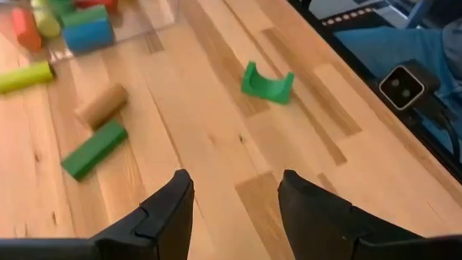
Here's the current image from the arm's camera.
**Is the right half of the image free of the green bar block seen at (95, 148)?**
yes

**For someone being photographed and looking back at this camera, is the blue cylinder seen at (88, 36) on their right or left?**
right

